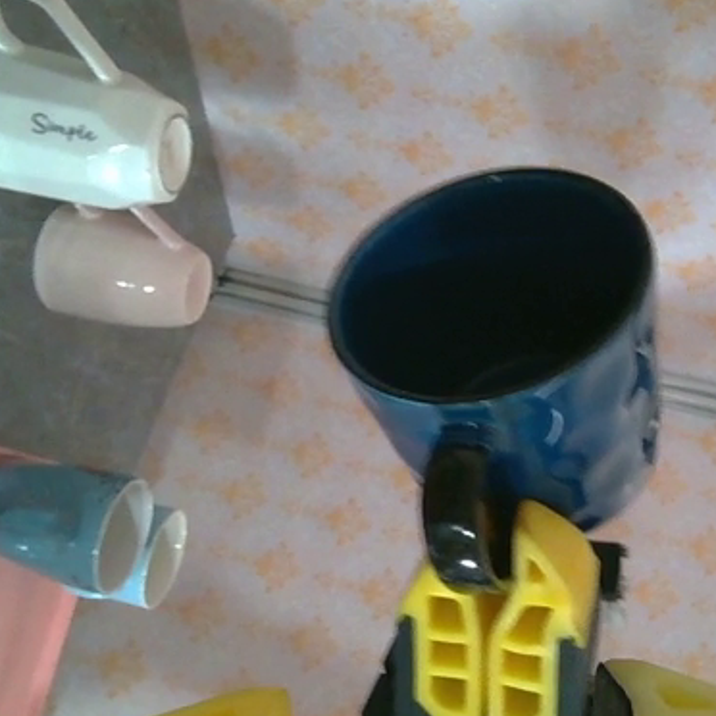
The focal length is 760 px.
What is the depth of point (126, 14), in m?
0.56
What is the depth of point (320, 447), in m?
0.92
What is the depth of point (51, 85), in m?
0.41
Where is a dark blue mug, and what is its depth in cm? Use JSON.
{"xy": [493, 305], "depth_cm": 24.6}
